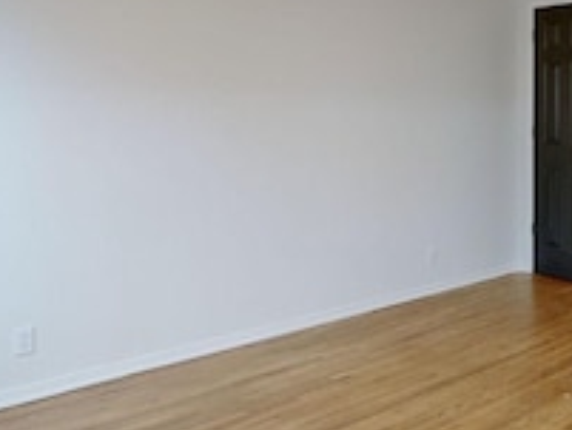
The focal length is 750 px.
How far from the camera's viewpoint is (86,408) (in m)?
3.71

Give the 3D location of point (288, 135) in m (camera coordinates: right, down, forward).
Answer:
(0.04, -0.48, 4.52)

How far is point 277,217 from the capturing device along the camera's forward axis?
4.53 metres

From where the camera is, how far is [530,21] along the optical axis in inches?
219

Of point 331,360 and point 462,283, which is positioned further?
point 462,283

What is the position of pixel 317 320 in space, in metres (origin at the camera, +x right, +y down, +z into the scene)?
(0.23, 0.62, 4.75)

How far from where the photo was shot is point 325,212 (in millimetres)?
4737

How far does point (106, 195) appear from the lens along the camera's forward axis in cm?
394

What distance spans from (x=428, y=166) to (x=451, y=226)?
504 mm

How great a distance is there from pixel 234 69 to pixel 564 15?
2.66m

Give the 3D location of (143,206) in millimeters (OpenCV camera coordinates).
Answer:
(-678, -67, 4046)

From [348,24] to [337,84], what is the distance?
399 millimetres

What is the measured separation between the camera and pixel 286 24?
14.5ft

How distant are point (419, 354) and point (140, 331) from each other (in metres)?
1.43

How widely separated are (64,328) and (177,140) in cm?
103

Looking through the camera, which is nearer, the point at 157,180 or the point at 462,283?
the point at 157,180

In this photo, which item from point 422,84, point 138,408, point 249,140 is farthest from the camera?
point 422,84

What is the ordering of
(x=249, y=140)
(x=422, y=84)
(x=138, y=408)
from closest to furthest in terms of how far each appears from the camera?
(x=138, y=408)
(x=249, y=140)
(x=422, y=84)

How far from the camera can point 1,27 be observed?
3579 millimetres

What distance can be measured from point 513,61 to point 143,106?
308 cm

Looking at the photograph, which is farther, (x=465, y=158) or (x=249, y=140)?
(x=465, y=158)

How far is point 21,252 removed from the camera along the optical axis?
377 cm

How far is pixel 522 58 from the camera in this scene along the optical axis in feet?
18.5
